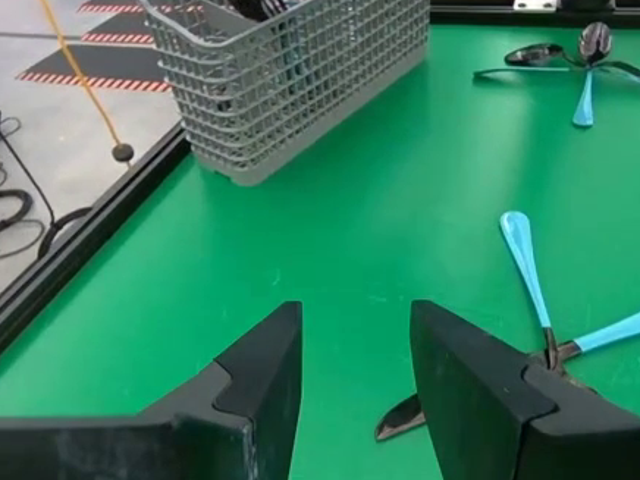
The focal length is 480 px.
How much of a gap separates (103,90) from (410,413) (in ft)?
9.170

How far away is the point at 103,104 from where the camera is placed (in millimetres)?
2467

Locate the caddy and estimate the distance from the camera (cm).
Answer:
[285, 77], 41.5 cm

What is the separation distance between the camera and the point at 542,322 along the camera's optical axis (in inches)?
11.64

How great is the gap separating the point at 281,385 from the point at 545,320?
0.878ft

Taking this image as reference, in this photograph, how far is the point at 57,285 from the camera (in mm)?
368

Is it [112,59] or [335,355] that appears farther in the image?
[112,59]

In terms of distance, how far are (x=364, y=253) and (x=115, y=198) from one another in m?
0.236

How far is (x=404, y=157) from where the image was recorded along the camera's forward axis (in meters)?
0.444

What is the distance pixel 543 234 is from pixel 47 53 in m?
3.676

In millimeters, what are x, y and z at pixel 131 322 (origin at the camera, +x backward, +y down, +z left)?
(-341, 59, 136)

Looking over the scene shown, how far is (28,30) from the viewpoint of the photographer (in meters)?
3.569

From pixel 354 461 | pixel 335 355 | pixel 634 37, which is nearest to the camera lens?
pixel 354 461

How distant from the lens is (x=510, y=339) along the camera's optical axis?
295mm

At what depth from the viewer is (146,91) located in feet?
8.257

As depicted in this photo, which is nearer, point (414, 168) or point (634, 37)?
point (414, 168)

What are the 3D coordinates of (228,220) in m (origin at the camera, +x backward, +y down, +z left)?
(-0.410, -0.016, 0.079)

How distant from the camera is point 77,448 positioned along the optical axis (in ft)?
0.114
